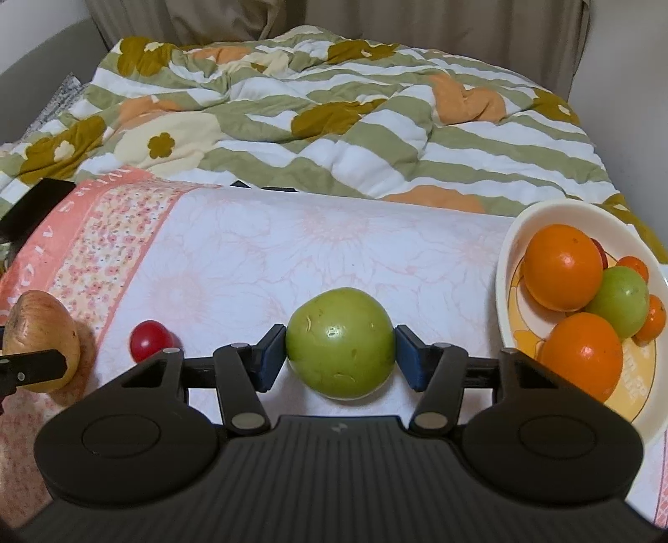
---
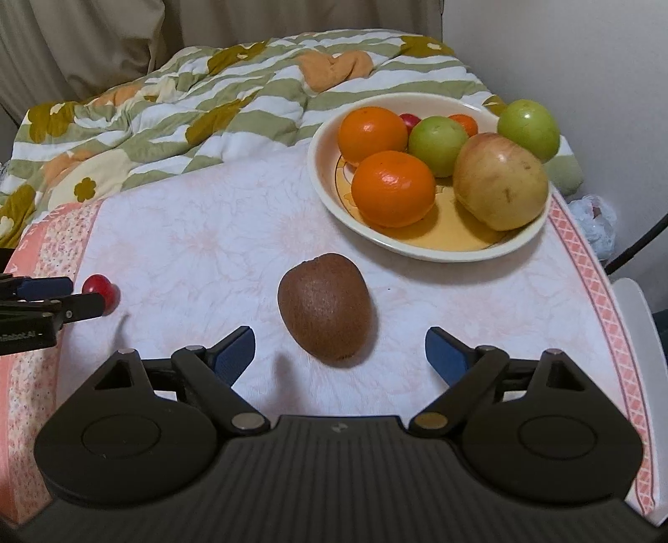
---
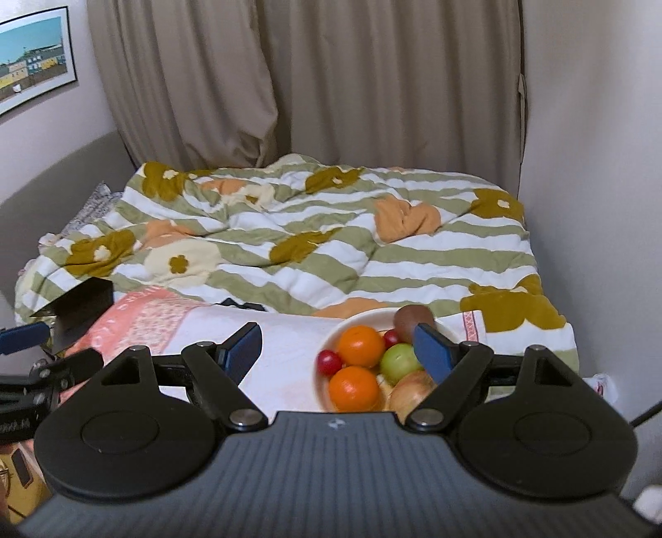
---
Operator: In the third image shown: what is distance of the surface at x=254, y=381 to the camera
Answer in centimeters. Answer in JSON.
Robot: {"value_cm": 38.2}
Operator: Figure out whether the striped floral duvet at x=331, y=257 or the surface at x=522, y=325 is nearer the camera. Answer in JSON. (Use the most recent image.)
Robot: {"value": "surface at x=522, y=325"}
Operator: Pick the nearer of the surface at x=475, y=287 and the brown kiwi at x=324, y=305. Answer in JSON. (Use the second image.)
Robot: {"value": "brown kiwi at x=324, y=305"}
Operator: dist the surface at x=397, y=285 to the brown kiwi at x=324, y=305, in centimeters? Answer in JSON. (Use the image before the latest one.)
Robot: {"value_cm": 6.4}
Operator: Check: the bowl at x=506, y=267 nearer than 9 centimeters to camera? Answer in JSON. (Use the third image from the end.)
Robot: {"value": false}
